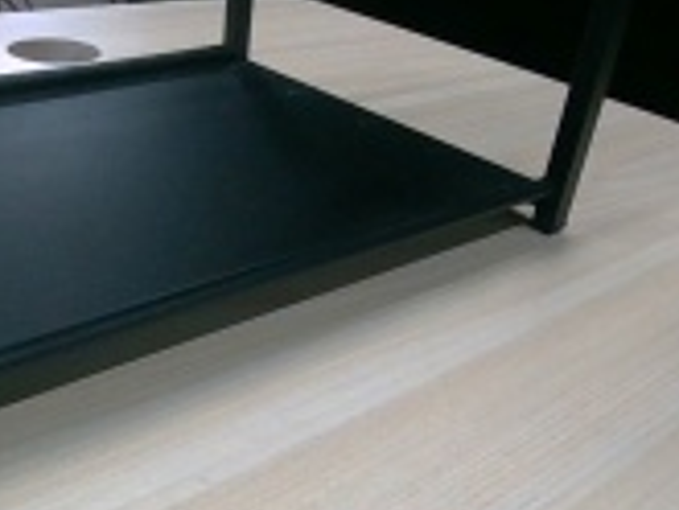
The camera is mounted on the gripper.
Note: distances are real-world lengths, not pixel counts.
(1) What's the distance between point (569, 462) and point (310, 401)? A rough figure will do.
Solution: Around 7 cm
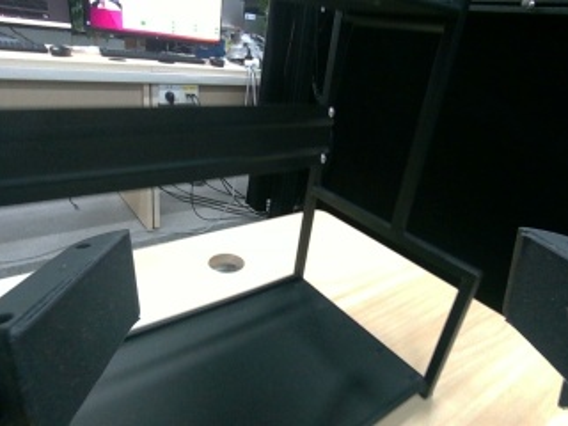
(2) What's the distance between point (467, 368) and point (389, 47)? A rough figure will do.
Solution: Around 114 cm
